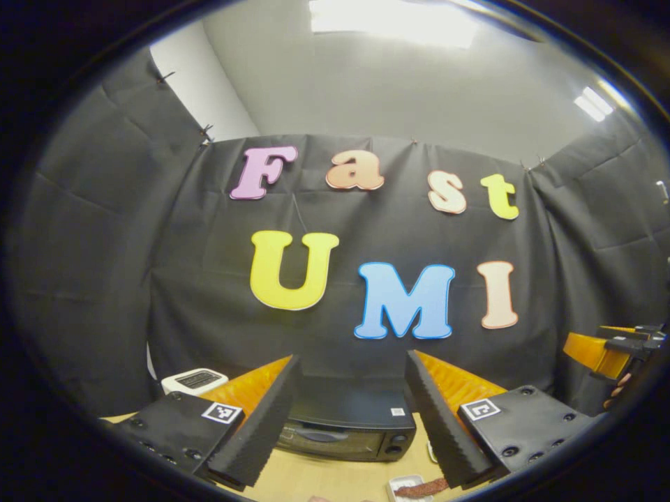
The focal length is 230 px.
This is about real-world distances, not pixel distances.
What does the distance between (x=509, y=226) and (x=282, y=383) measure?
1.151 metres

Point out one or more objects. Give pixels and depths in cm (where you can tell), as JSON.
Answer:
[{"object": "white appliance", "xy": [195, 381], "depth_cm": 45.6}, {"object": "wooden table", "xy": [321, 480]}, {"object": "black electric oven", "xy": [349, 426]}]

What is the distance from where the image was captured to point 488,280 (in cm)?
73.9

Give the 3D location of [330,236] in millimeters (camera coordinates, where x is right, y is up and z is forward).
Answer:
(-18, 66, 860)

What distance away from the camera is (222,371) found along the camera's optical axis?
2.262 feet

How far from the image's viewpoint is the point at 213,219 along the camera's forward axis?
912mm

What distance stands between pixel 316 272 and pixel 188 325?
60.1cm

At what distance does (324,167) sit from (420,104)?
68.96 inches

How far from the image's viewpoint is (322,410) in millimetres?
402

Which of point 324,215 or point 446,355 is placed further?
point 324,215

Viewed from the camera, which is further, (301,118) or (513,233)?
(301,118)

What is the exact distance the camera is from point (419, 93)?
62.25 inches

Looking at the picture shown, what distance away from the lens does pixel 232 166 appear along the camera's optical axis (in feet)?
3.326

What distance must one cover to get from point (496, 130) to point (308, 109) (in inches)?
85.74

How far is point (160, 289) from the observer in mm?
747

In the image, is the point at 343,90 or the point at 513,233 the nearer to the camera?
the point at 513,233

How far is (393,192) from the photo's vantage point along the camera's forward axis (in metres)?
0.917

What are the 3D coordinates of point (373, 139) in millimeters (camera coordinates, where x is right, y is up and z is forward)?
(192, 663, 1021)
